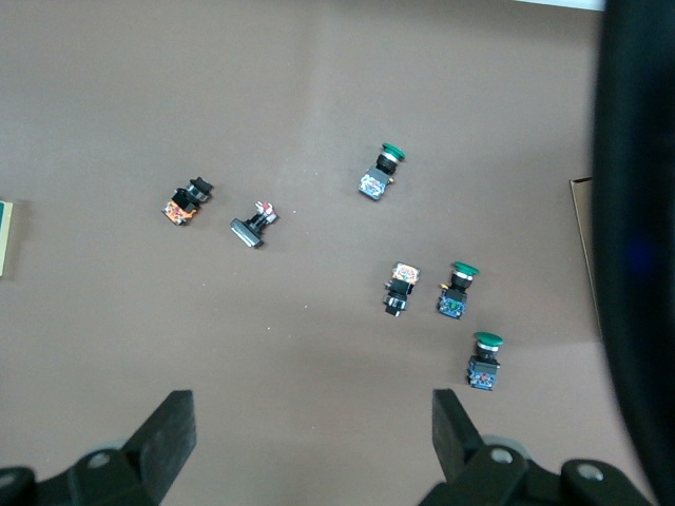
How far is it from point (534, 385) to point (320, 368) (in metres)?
0.33

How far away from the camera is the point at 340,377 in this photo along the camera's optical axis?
0.63 meters

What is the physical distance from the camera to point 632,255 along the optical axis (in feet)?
0.78

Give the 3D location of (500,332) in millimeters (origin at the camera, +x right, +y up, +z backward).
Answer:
(242, -118, -613)

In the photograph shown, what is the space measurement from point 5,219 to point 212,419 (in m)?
0.45

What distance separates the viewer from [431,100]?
1.991 feet

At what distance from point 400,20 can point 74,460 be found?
86.3cm

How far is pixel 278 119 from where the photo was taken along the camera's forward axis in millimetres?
620

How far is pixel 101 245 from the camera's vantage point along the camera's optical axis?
0.64 m

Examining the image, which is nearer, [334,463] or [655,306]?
[655,306]

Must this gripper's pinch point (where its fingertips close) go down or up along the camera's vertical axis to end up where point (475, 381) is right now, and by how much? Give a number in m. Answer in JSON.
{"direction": "down", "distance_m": 0.126}

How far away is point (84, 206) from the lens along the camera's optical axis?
2.104ft

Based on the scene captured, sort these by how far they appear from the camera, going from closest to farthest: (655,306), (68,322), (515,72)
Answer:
(655,306)
(515,72)
(68,322)

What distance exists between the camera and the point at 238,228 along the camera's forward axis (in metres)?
0.60

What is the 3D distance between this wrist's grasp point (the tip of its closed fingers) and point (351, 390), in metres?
0.49

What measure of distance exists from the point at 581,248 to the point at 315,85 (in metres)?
0.47

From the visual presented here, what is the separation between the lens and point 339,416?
0.63 meters

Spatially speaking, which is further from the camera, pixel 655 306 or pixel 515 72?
pixel 515 72

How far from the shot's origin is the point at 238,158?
2.051ft

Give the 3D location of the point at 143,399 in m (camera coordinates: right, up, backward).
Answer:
(-0.313, -0.231, -0.648)

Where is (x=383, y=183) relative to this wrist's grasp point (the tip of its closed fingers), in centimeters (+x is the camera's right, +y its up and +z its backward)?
(7.3, 16.2, -42.5)

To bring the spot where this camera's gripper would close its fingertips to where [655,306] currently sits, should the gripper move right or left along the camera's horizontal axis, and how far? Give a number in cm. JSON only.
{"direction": "right", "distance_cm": 19.6}

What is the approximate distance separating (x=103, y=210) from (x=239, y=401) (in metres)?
0.37

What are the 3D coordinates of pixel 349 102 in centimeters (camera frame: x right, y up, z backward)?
(1.4, 22.9, -61.3)

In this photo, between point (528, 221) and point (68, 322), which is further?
point (68, 322)

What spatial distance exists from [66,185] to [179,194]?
0.659ft

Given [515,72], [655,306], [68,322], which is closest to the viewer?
[655,306]
